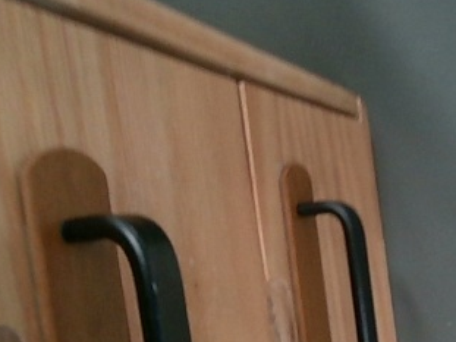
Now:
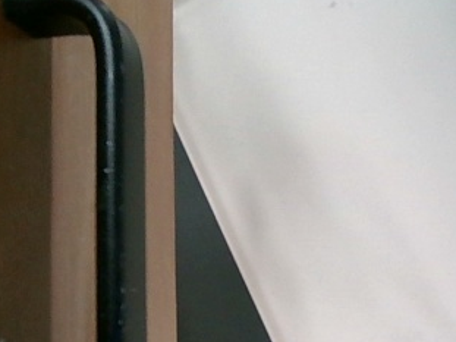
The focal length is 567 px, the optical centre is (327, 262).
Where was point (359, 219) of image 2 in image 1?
out of view
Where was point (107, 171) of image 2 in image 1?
moved
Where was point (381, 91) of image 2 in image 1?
out of view
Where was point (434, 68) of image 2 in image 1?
out of view
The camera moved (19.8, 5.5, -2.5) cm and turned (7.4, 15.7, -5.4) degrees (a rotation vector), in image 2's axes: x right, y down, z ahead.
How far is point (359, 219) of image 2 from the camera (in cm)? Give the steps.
Same point in image 1: out of view, so can't triangulate
Depth ≈ 37.8 cm
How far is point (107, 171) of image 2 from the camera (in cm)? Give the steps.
Same point in image 1: it moved, so can't triangulate
Depth ≈ 12.9 cm
